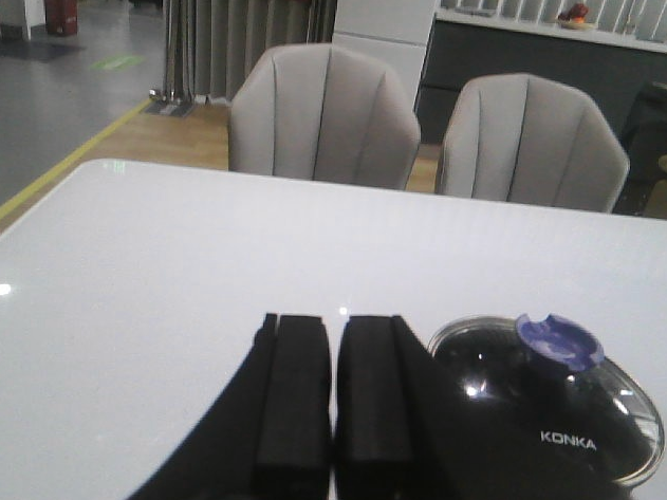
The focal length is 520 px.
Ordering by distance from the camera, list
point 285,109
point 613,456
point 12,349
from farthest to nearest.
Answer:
point 285,109 → point 12,349 → point 613,456

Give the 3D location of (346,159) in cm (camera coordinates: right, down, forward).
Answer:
(3.4, -24.0, 135.9)

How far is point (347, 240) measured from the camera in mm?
745

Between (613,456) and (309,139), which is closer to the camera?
(613,456)

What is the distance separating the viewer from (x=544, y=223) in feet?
2.937

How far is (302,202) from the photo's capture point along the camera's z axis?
2.747ft

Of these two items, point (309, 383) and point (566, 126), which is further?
point (566, 126)

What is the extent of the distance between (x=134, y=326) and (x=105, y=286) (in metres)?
0.079

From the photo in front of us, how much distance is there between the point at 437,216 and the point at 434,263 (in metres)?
0.161

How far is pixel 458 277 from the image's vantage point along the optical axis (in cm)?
69.7

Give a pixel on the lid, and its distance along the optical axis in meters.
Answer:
[557, 410], 0.364 meters

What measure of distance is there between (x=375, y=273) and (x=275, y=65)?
796 millimetres

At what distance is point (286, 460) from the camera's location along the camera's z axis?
0.073m

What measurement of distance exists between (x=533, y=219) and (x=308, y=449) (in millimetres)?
907

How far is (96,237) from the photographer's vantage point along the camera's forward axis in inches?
25.82

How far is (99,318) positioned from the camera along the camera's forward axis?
52.8cm

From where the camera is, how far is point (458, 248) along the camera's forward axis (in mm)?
769

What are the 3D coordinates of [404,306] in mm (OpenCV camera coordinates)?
(85, 67, 623)
